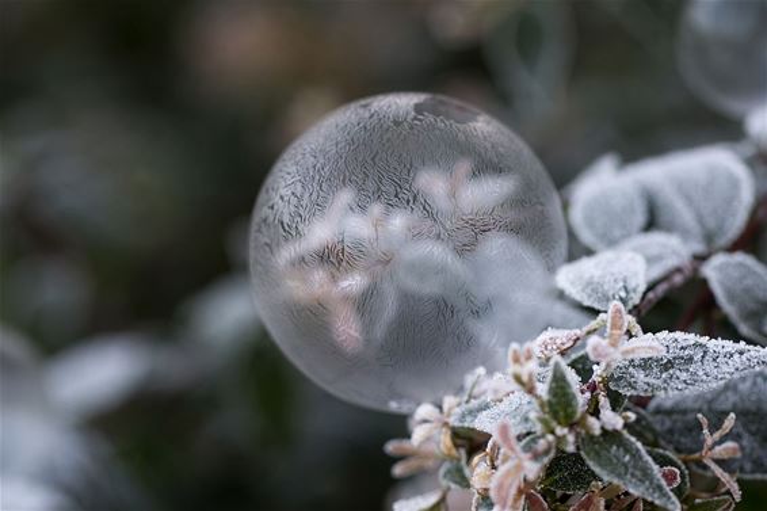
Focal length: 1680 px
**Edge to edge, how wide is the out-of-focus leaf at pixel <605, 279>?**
1.1 centimetres.

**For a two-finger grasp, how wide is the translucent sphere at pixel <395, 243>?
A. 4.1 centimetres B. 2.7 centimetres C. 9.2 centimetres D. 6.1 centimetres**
D

